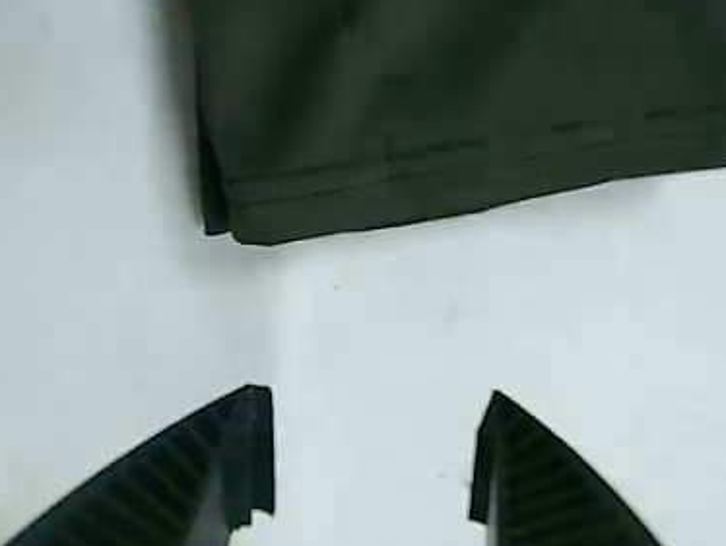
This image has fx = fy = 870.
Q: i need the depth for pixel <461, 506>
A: Measured from the camera, pixel <461, 506> is 281 mm away.
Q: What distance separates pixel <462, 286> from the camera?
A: From where the picture was taken, pixel <462, 286> is about 269 mm away.
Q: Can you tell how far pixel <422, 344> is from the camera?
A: Pixel <422, 344> is at a depth of 270 mm.
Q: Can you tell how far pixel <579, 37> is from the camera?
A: The depth at pixel <579, 37> is 239 mm.
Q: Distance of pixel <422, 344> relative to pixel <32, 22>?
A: From pixel <32, 22> to pixel <422, 344> it is 145 mm.
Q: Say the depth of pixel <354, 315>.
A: By my estimate, pixel <354, 315> is 265 mm from the camera.
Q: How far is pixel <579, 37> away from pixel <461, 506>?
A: distance from pixel <579, 37> to pixel <461, 506> is roughly 146 mm
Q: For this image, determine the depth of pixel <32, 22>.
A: The depth of pixel <32, 22> is 236 mm.
